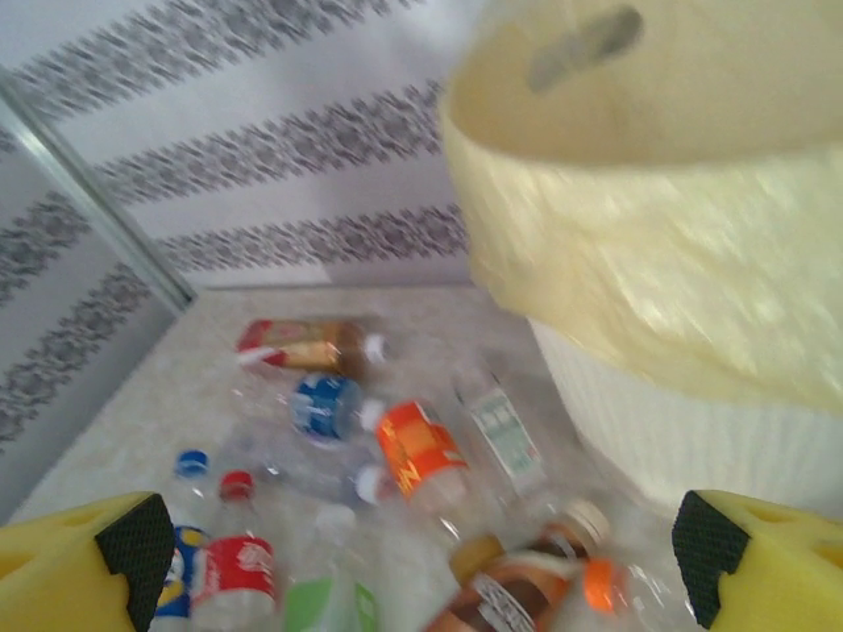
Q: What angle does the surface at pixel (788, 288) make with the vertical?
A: 22°.
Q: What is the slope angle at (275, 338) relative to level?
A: 5°.
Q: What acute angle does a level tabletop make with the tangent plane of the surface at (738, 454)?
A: 86°.
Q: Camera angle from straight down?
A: 50°.
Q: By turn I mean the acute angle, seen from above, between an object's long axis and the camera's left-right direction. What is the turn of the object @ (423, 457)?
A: 64°.
